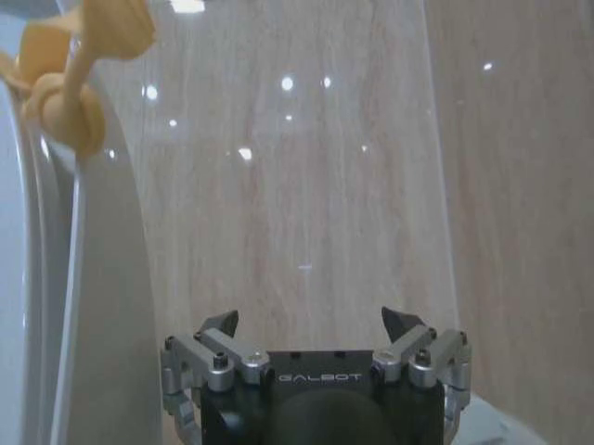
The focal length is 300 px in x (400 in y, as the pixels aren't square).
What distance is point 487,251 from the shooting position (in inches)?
16.35

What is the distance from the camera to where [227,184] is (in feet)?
1.794

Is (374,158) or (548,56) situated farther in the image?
(374,158)

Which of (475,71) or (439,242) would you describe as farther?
(439,242)

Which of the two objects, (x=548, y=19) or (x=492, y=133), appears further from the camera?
(x=492, y=133)

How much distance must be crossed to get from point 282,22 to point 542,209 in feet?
1.644

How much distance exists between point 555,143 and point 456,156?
207 mm

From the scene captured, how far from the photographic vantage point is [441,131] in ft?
1.773

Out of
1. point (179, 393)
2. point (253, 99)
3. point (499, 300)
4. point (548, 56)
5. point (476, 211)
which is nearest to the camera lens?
point (179, 393)

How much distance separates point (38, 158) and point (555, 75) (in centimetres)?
39.6

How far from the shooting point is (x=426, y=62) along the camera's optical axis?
570mm

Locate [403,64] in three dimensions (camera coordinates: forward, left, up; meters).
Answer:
(0.571, -0.192, 0.238)

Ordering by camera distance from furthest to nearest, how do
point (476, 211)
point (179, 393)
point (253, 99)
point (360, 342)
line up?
point (253, 99) → point (360, 342) → point (476, 211) → point (179, 393)

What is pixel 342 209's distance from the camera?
1.762 ft

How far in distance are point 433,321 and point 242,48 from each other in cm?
51.4

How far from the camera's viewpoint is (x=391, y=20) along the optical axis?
587 mm

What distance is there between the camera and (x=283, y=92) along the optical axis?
571mm

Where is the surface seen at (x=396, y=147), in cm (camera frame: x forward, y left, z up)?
(54.8, -17.2, 11.3)

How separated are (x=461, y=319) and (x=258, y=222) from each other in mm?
358

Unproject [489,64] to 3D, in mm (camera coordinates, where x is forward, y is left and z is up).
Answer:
(395, -246, 165)

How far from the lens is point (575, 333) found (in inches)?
10.49

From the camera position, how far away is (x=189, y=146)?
55.9 centimetres

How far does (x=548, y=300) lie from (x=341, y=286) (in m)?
0.283
